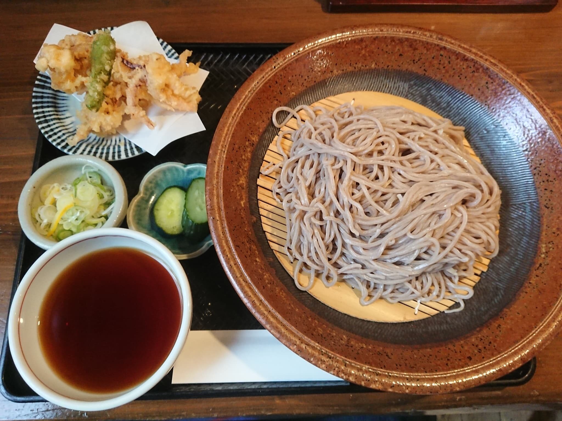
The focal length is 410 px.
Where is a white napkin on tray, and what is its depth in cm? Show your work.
Position in the image: (161, 117)
Endpoints: (58, 24), (181, 137)
Apparent size = sqrt((181 - 58)^2 + (137 - 24)^2) = 167 px
Actual size: about 14.3 cm
Depth = focal length * actual size / apparent size = 410 * 14.3 / 167 = 35.1 cm
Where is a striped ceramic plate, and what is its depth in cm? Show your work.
Position in the image: (67, 121)
Endpoints: (33, 109), (143, 150)
Apparent size = sqrt((143 - 33)^2 + (150 - 109)^2) = 117 px
Actual size: about 9.9 cm
Depth = focal length * actual size / apparent size = 410 * 9.9 / 117 = 34.7 cm
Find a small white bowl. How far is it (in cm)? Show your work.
Position in the image: (32, 307)
Endpoints: (32, 388), (142, 235)
Apparent size = sqrt((142 - 32)^2 + (388 - 235)^2) = 188 px
Actual size: about 10.8 cm
Depth = focal length * actual size / apparent size = 410 * 10.8 / 188 = 23.6 cm
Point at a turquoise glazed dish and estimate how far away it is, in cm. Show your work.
Position in the image: (153, 193)
Endpoints: (160, 164), (179, 259)
Apparent size = sqrt((179 - 160)^2 + (259 - 164)^2) = 97 px
Actual size: about 7.6 cm
Depth = focal length * actual size / apparent size = 410 * 7.6 / 97 = 32.1 cm
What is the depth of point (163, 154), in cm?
35.0
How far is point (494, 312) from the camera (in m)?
0.290
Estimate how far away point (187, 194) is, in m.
0.314
